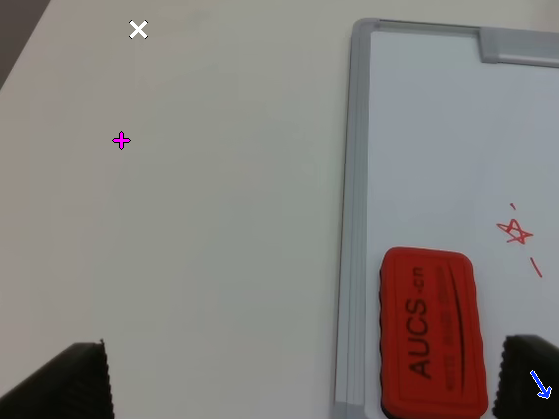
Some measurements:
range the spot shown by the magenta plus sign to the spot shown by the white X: 7.4 inches
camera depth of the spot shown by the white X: 22.8 inches
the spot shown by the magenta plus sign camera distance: 18.4 inches
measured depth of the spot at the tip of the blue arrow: 3.8 inches
